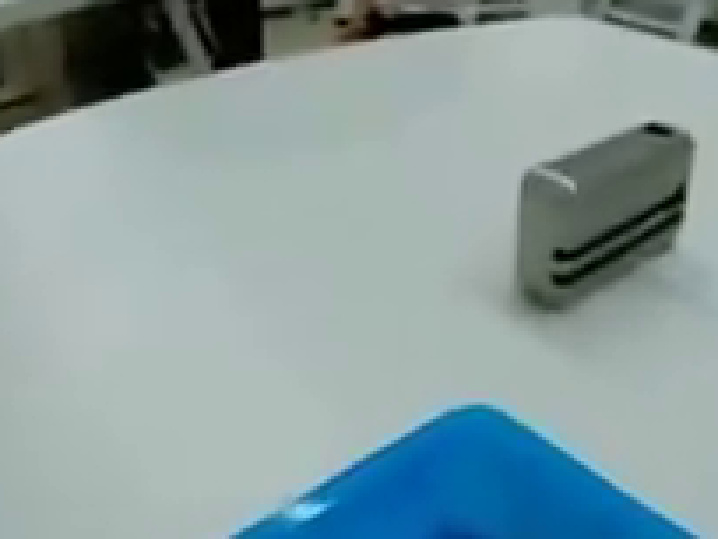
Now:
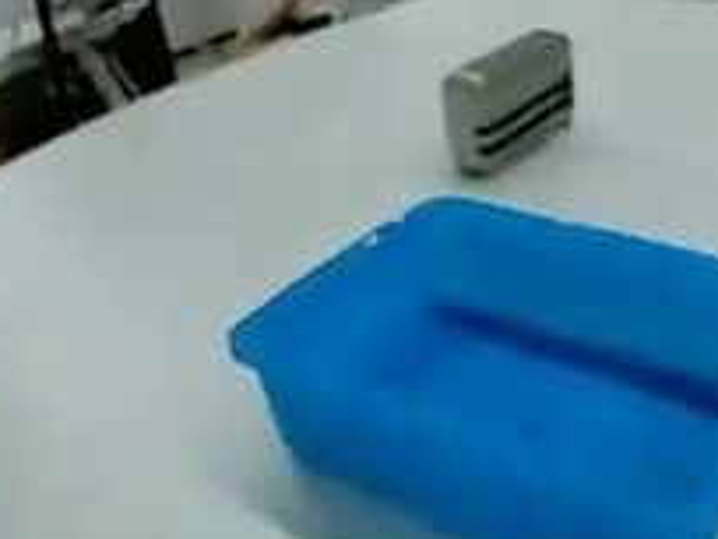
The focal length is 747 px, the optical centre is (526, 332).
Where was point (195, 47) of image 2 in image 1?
[290, 9]
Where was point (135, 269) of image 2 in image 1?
[106, 336]
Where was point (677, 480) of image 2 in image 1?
out of view
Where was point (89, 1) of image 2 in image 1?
out of view
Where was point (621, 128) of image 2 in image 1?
out of view
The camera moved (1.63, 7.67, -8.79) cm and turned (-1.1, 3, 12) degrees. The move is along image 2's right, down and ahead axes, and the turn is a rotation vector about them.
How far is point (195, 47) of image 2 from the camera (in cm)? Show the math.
Match in image 1: (290, 9)
Lens distortion: too large to triangulate
Depth by eye ≈ 451.9 cm
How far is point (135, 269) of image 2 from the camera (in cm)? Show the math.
Match in image 1: (106, 336)
Lens distortion: too large to triangulate
Depth by eye ≈ 39.6 cm
